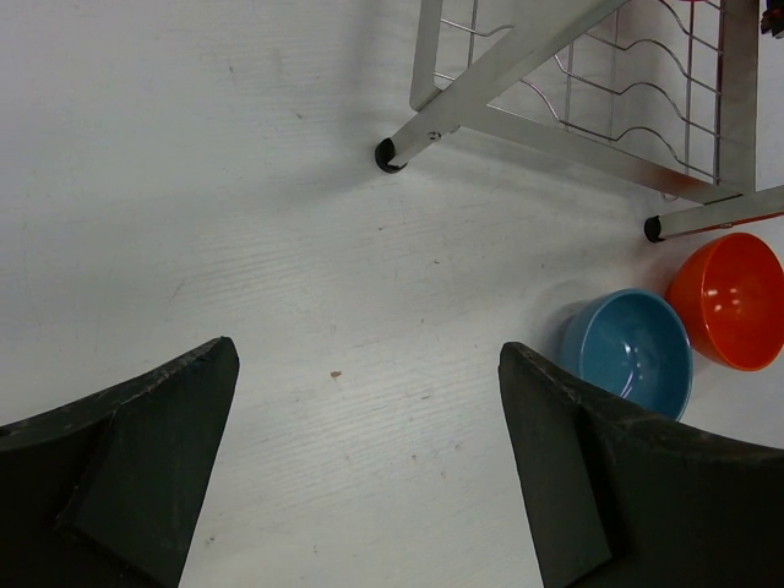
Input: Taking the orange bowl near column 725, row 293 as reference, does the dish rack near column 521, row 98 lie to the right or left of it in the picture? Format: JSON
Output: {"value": "left"}
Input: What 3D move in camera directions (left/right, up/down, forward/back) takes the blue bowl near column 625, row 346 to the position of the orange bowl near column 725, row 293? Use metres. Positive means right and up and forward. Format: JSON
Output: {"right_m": 0.104, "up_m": 0.044, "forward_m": 0.028}
